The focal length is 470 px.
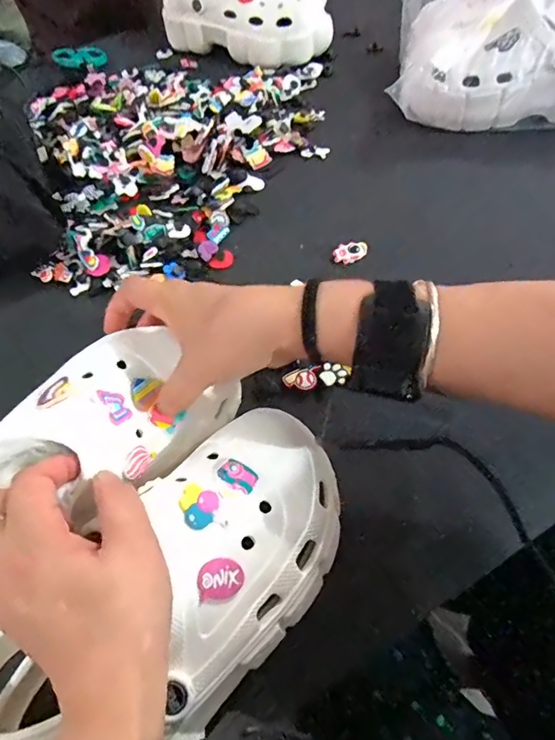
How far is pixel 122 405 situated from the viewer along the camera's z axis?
298 millimetres

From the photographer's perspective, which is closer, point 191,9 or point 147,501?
point 147,501

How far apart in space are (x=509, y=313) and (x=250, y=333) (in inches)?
5.55

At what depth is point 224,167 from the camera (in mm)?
568

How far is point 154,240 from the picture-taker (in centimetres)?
49.5

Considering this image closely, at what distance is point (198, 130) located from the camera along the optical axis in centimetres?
58.0

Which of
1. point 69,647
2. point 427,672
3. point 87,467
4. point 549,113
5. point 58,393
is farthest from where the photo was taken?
point 549,113

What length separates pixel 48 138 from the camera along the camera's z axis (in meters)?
0.618

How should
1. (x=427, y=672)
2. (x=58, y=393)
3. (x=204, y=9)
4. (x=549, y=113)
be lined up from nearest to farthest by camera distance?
(x=58, y=393), (x=427, y=672), (x=549, y=113), (x=204, y=9)

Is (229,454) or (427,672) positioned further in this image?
(427,672)

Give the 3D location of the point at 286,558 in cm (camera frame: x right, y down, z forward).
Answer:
(0.5, 10.9, 27.0)

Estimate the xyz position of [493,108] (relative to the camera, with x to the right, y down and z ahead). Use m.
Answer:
(0.258, -0.313, 0.557)

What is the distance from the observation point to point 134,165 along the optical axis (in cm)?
56.3

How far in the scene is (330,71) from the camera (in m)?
0.673

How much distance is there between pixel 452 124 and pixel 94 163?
17.35 inches

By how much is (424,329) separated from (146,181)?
447 mm

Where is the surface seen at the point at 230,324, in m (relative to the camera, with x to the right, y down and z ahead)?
(-0.028, -0.027, 0.272)

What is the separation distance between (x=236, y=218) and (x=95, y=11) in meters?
0.707

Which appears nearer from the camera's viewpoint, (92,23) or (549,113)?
(549,113)

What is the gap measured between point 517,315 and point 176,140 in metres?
0.497

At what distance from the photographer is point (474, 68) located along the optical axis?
0.536 m

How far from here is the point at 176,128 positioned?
58.6 centimetres

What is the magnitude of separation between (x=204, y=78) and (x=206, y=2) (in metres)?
0.098
